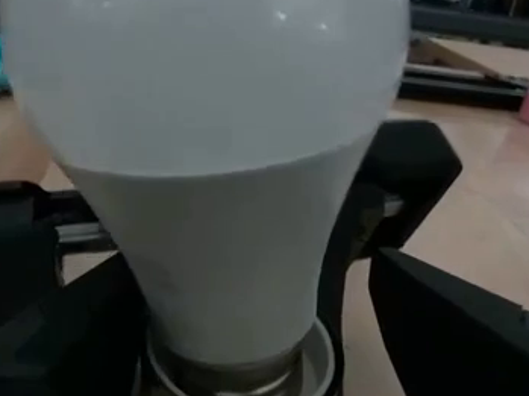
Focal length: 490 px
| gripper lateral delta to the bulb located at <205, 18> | left: 11 mm |
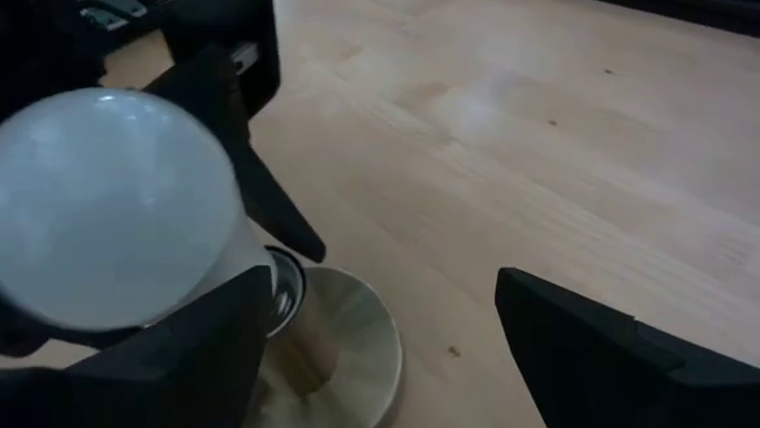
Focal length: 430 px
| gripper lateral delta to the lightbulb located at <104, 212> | left: 60 mm |
